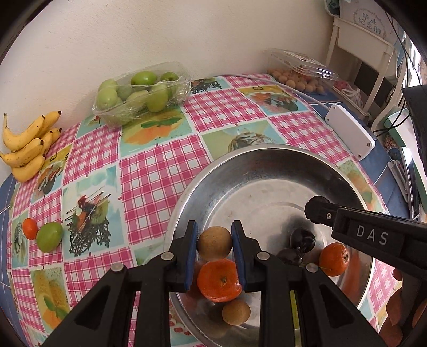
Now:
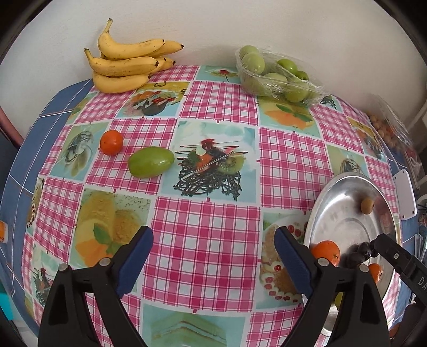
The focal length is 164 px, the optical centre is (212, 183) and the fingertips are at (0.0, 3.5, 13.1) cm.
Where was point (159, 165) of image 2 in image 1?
[52, 237]
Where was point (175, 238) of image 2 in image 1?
[82, 294]
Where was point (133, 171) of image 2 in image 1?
[42, 249]
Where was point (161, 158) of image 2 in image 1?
[53, 230]
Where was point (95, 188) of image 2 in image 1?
[34, 269]
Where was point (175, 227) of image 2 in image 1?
[79, 285]
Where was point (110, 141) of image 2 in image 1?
[27, 228]
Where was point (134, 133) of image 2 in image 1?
[42, 214]
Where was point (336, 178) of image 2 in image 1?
[206, 171]
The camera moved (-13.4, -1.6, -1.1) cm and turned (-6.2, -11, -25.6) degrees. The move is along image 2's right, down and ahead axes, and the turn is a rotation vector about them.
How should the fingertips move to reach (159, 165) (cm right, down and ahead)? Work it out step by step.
Same point in image 1: (52, 237)
Lens distortion: too large to triangulate
Depth by eye ≈ 17.9 cm
Right of the camera ≈ -6.1 cm
Down from the camera ≈ -2.1 cm
From the fingertips = (right, down, depth) - fingertips = (-6.1, -2.1, 17.9) - (0.0, 3.5, 13.1) = (-6.1, -5.6, 4.8) cm
Between the fingers? no
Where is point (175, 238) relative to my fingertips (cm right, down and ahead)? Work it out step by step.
Same point in image 1: (82, 294)
Lens distortion: too large to triangulate
Depth by eye ≈ 17.0 cm
Right of the camera ≈ -4.1 cm
Down from the camera ≈ 6.1 cm
From the fingertips = (right, down, depth) - fingertips = (-4.1, 6.1, 17.0) - (0.0, 3.5, 13.1) = (-4.1, 2.6, 3.9) cm
Between the fingers? no
